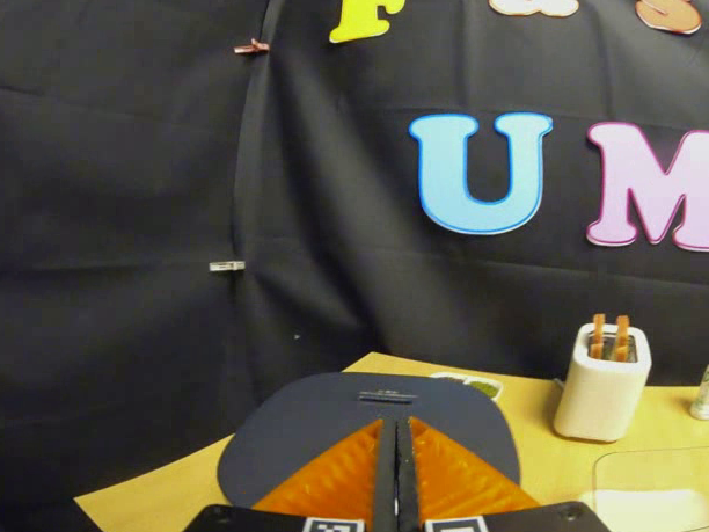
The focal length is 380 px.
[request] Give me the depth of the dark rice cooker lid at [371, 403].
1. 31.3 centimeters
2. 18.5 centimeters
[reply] 1
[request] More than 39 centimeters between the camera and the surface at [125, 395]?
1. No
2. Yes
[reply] 2
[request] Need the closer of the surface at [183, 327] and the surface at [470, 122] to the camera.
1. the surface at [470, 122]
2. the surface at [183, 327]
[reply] 1
